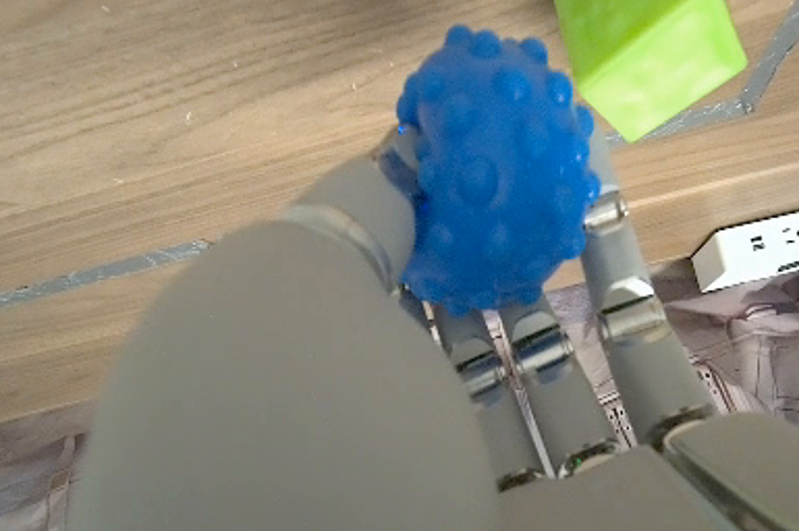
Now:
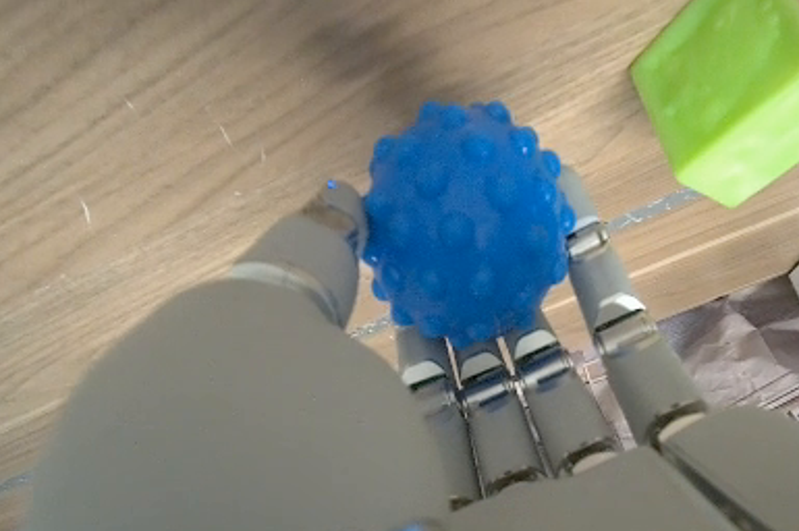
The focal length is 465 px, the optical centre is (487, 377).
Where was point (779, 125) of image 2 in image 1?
[673, 52]
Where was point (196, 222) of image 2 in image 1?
[50, 34]
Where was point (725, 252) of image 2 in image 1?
[636, 218]
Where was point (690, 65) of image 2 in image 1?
out of view
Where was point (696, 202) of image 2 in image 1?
[610, 154]
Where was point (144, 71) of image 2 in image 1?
out of view
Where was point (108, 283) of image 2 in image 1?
out of view
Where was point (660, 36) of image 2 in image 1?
out of view
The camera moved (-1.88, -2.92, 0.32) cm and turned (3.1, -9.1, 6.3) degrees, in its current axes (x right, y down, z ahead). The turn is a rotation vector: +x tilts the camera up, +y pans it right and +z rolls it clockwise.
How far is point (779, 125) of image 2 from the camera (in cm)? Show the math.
Same point in image 1: (673, 52)
Lens distortion: small, but non-square pixels can throw off triangulation
Estimated depth ≈ 16.5 cm
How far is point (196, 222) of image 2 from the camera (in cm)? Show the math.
Same point in image 1: (50, 34)
Lens distortion: small, but non-square pixels can throw off triangulation
Estimated depth ≈ 20.2 cm
